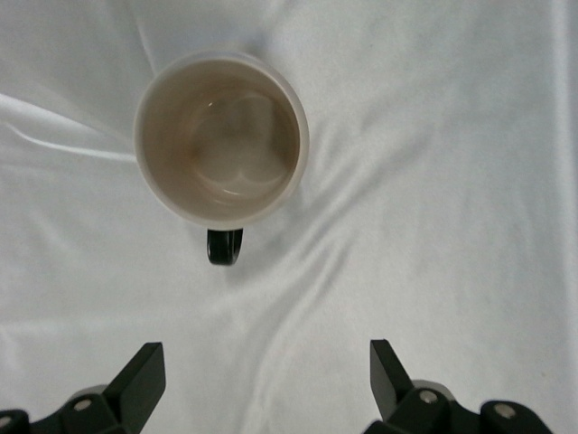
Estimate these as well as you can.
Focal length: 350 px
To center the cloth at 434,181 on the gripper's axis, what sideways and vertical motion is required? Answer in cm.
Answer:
right: 12.4 cm, up: 7.6 cm
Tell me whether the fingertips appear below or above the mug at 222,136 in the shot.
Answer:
below
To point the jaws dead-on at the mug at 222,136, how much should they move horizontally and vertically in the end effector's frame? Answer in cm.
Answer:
left: 3.9 cm, up: 10.9 cm
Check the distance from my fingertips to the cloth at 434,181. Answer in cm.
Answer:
18.6 cm
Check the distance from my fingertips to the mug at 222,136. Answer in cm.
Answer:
15.9 cm
